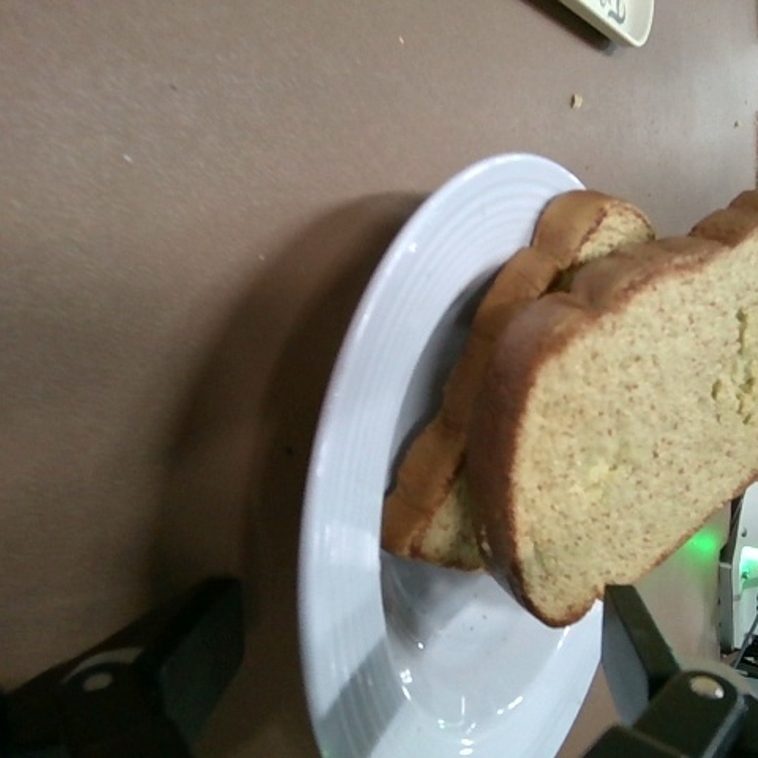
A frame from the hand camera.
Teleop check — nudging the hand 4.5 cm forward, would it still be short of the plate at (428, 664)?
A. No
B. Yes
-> A
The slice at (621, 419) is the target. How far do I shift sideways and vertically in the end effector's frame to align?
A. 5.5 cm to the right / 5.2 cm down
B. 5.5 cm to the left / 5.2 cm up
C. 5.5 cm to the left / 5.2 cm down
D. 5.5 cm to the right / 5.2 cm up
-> D
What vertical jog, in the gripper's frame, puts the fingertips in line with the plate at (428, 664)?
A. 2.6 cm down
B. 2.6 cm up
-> A
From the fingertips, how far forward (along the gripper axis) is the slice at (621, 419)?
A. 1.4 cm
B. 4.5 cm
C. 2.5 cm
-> A
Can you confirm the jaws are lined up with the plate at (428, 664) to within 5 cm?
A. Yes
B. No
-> A
